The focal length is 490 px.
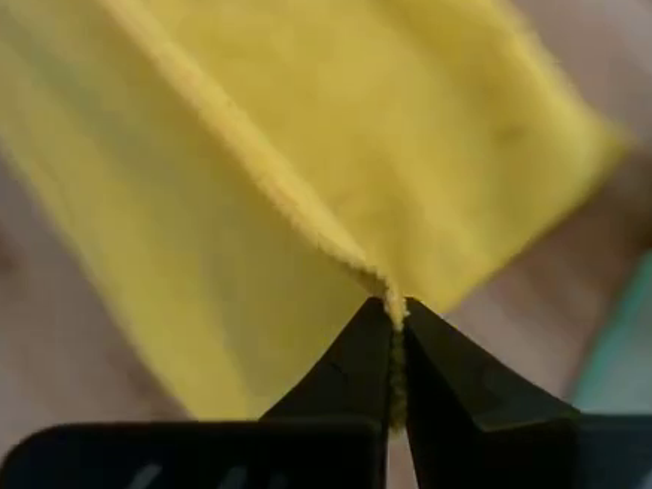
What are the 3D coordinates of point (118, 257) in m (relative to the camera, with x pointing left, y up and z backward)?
(0.099, -0.006, -0.236)

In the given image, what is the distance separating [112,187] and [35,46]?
77 millimetres

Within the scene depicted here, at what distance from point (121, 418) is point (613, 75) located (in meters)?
0.271

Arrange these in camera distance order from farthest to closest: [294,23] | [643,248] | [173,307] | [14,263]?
[14,263] → [173,307] → [294,23] → [643,248]

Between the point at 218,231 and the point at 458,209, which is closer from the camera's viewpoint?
the point at 458,209

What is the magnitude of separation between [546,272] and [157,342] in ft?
0.588

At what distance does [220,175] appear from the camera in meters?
0.219

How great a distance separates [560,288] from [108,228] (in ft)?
0.676

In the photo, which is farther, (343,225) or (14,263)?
(14,263)

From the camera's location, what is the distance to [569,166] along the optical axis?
18.4 cm

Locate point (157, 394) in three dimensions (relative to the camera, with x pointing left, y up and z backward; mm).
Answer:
(81, -73, -239)

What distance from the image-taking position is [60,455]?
0.037 m

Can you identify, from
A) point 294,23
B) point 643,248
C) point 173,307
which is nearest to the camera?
point 643,248

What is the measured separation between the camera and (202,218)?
224 mm

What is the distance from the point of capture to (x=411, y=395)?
0.282 ft

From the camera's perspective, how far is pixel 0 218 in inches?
10.03

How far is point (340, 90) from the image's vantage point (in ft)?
0.674

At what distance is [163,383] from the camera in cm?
23.8

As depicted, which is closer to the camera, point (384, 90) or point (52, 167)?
point (384, 90)

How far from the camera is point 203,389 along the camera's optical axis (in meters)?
0.231

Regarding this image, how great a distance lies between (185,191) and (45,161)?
0.077 meters

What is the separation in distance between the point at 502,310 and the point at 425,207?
5.4cm

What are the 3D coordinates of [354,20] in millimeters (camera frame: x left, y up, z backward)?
(-12, 95, -203)
